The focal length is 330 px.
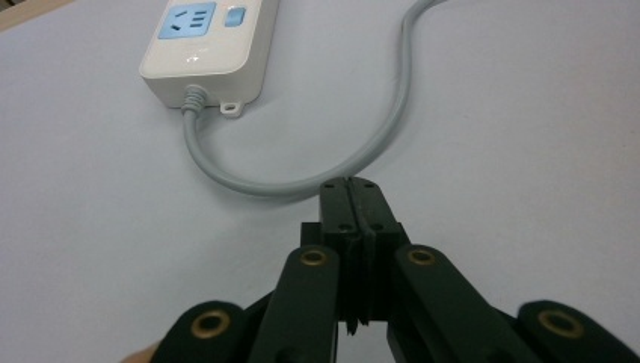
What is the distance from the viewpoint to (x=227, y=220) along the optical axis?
0.175 metres

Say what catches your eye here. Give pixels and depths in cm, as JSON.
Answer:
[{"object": "strip", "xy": [207, 41], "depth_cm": 20.1}]

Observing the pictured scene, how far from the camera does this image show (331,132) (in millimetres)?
193

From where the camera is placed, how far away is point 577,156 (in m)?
0.167

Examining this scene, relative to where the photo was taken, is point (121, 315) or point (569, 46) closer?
point (121, 315)

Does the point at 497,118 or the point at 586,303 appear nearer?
the point at 586,303

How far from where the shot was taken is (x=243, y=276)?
160 millimetres

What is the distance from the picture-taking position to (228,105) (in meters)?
0.208

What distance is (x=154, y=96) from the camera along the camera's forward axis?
0.228 meters

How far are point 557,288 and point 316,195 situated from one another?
0.383 ft

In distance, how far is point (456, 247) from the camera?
153mm

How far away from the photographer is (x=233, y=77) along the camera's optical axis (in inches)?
7.49

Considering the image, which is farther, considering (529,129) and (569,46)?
(569,46)

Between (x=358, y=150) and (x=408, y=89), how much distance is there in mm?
49

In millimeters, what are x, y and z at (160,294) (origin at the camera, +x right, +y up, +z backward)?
(-79, -55, -161)

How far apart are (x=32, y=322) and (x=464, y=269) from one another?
211 mm

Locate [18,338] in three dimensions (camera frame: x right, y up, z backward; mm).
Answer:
(-147, -76, -160)

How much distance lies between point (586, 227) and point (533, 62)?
106 millimetres
